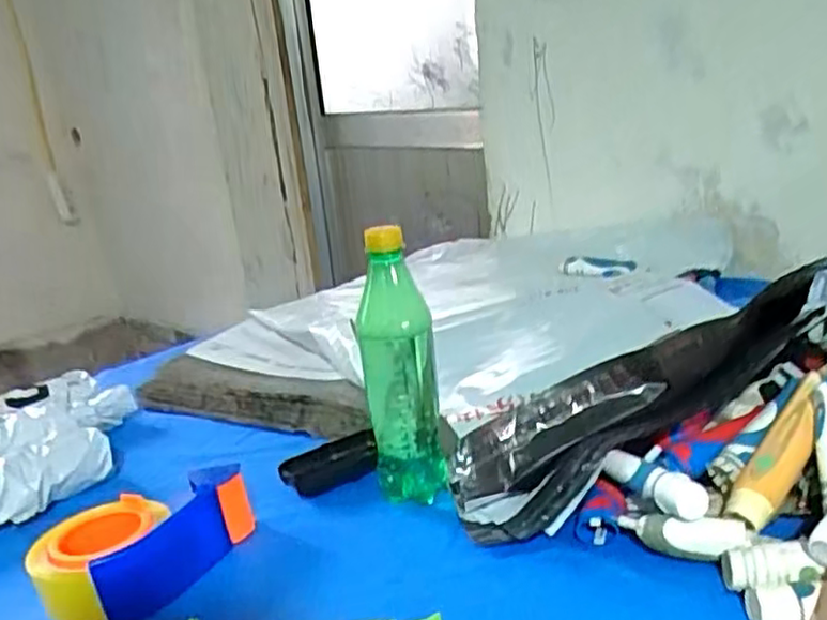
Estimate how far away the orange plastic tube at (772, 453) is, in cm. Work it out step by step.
Endpoints: (819, 373), (726, 516)
Real size ~ 13.1 cm
Size in pixels = sqrt((819 - 726)**2 + (516 - 373)**2) = 171 px
Focal length ~ 750 px
Distance = focal length * real size / size in pixels = 750 * 13.1 / 171 = 57.5 cm
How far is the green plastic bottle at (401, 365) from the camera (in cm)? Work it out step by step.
Endpoints: (382, 224), (410, 501)
Real size ~ 23.4 cm
Size in pixels = sqrt((410 - 382)**2 + (501 - 224)**2) = 278 px
Distance = focal length * real size / size in pixels = 750 * 23.4 / 278 = 63.1 cm
